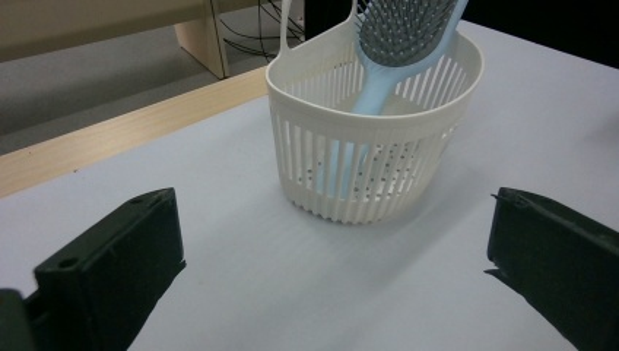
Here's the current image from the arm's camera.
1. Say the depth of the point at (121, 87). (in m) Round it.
1.70 meters or so.
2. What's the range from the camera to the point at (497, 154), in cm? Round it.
31 centimeters from the camera.
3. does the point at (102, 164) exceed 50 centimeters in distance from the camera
no
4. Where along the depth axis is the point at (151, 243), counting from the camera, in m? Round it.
Roughly 0.07 meters from the viewpoint.
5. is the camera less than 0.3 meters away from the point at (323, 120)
yes
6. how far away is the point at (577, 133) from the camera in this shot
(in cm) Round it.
Approximately 34 centimeters.
